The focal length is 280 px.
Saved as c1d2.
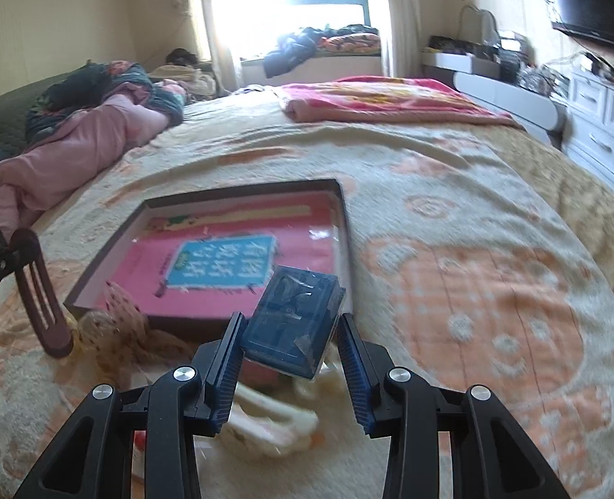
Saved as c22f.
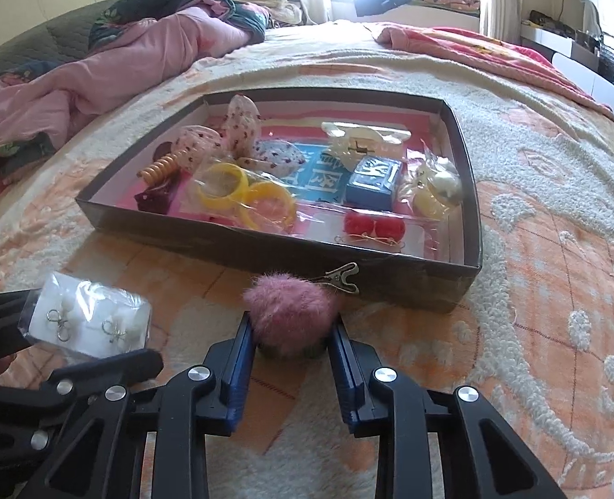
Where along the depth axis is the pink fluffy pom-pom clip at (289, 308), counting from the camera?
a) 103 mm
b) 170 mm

a

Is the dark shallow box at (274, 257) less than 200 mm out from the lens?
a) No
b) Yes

b

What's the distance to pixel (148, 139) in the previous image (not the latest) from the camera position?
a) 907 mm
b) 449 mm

a

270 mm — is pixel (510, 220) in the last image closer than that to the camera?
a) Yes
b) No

a

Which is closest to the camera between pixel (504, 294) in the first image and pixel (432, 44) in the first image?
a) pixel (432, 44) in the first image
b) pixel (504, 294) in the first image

b

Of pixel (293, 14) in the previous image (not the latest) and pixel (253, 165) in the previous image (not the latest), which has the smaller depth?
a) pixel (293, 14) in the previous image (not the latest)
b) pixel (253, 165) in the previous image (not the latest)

b

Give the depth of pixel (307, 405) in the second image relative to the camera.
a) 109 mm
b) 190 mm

a

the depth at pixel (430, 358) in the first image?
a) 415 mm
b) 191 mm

b

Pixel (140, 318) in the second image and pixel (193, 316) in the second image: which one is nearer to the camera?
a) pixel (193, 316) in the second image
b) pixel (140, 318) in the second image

b

